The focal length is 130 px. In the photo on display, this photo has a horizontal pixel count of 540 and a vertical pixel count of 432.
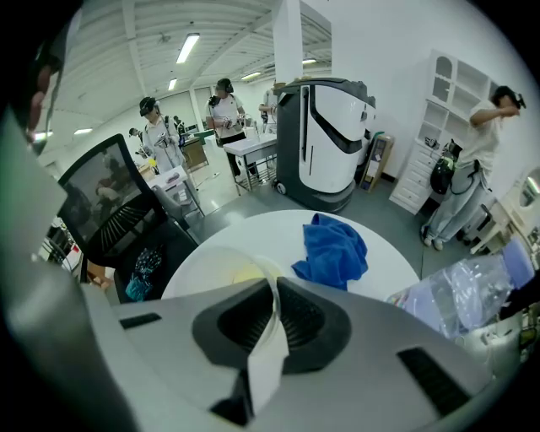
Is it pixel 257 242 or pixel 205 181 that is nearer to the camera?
pixel 257 242

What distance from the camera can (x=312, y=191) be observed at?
1051 millimetres

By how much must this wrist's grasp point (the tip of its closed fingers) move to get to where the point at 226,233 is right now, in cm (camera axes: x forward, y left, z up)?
(16.3, 10.2, 1.0)

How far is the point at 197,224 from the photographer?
119.4cm

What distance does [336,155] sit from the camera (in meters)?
0.781

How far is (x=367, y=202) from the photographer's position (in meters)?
1.219

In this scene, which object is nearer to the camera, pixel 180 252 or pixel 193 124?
pixel 180 252

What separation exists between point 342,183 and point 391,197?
862mm

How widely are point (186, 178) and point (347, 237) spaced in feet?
3.871

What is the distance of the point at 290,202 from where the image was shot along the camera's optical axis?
1310 mm

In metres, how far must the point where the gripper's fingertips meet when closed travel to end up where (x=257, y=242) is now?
0.144

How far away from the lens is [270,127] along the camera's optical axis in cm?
185.4

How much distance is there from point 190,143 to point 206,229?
2349 mm

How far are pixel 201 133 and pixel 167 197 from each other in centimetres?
496.6

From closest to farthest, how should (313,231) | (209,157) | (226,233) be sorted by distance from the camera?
(313,231) → (226,233) → (209,157)

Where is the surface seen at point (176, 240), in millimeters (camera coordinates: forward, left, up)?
(496, 461, -121)

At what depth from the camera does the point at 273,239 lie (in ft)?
0.822

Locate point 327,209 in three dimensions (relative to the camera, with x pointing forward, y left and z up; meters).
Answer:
(1.052, -0.450, 0.038)

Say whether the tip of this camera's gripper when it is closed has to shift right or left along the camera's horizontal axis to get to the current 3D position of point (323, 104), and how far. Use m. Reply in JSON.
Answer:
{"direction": "right", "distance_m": 0.303}

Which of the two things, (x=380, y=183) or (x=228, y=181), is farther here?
(x=228, y=181)

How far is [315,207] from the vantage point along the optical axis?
1113 millimetres

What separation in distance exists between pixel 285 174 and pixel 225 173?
1634 millimetres

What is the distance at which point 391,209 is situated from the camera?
1122 millimetres

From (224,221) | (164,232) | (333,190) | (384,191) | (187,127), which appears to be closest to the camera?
(164,232)

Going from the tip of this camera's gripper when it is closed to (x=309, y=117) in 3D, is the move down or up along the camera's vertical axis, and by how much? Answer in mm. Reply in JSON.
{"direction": "up", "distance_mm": 702}

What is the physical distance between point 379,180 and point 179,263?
89.31 inches

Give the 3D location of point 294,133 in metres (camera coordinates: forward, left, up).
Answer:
(0.867, -0.146, 0.613)
